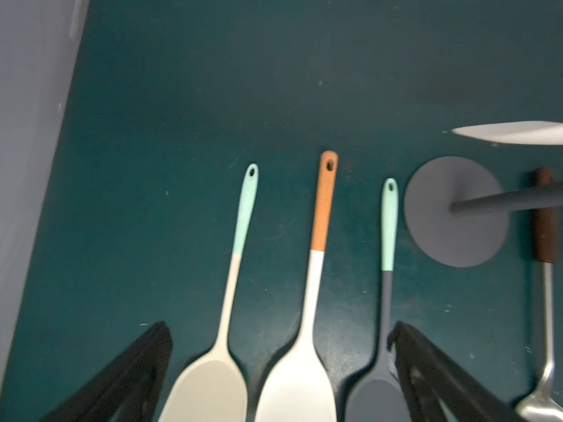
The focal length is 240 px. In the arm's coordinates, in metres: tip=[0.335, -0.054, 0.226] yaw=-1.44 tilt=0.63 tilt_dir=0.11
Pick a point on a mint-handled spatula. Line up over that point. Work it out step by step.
Mint-handled spatula: pixel (375, 402)
Where the gripper would land: (279, 273)
Error right in the image ≈ 0.116 m
Error up in the image ≈ -0.140 m
Image right, in the arm's axes = (cos(yaw), sin(yaw)) = (cos(-1.44), sin(-1.44)) = (0.130, -0.991)
Image up, in the arm's axes = (-sin(yaw), cos(yaw)) = (0.991, 0.130)
Move = error right · image right + error up · image up = 0.116 · (0.130, -0.991) + (-0.140) · (0.991, 0.130) = (-0.124, -0.133) m
Goal = tip + move = (0.335, -0.054) + (-0.124, -0.133) = (0.211, -0.187) m
Length of the move = √((-0.124)² + (-0.133)²) = 0.182 m
Lined up before moving (within 0.02 m)? 0.182 ≥ 0.02, so no
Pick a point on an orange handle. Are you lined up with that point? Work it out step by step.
Orange handle: pixel (328, 158)
Where the gripper would land: (279, 273)
Error right in the image ≈ 0.066 m
Error up in the image ≈ 0.139 m
Image right, in the arm's axes = (cos(yaw), sin(yaw)) = (cos(-1.44), sin(-1.44)) = (0.130, -0.991)
Image up, in the arm's axes = (-sin(yaw), cos(yaw)) = (0.991, 0.130)
Move = error right · image right + error up · image up = 0.066 · (0.130, -0.991) + 0.139 · (0.991, 0.130) = (0.146, -0.047) m
Goal = tip + move = (0.335, -0.054) + (0.146, -0.047) = (0.481, -0.101) m
Length of the move = √(0.146² + (-0.047)²) = 0.153 m
Lined up (within 0.02 m)? 0.153 ≥ 0.02, so no
